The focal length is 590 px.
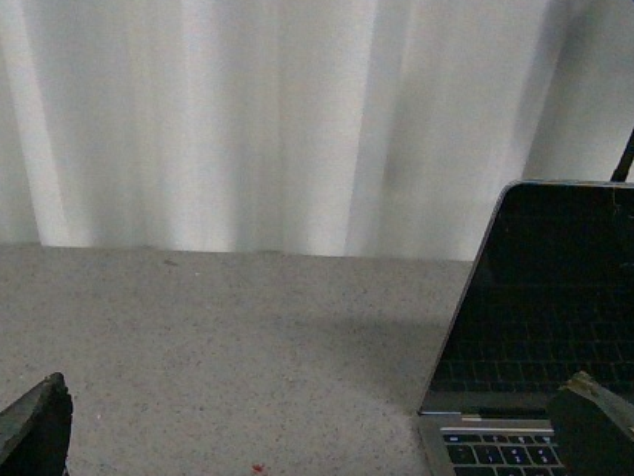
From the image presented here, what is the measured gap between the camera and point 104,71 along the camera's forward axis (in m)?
0.536

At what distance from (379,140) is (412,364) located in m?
0.218

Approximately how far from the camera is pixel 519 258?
0.338m

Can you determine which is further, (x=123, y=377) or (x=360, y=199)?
(x=360, y=199)

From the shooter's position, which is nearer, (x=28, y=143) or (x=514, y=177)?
(x=28, y=143)

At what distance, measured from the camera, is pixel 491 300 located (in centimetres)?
35.3

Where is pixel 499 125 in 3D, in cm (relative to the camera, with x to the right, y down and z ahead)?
(17.5, -10.8, 59.4)

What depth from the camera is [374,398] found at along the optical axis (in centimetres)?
45.7

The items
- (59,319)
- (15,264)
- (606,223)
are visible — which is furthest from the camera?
(15,264)

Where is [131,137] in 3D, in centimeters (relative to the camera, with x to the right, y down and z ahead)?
(-18.3, -9.9, 57.2)

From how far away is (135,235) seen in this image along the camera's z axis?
0.627 m

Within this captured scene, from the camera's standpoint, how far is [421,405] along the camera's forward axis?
0.426m

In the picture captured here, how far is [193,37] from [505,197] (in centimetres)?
32.6

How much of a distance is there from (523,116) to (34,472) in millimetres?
581

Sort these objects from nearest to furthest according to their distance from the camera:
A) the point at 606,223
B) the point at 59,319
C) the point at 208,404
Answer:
1. the point at 606,223
2. the point at 208,404
3. the point at 59,319

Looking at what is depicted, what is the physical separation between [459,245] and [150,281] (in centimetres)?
33.3

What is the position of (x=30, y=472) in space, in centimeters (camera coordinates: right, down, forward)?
(-4.0, 3.3, 7.7)

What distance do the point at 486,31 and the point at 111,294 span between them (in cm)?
41.4

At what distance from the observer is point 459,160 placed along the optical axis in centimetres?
61.3

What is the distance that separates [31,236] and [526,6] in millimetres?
533

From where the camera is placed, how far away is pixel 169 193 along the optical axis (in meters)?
0.597

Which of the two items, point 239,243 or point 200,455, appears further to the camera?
point 239,243

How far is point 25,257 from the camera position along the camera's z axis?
1.912 ft
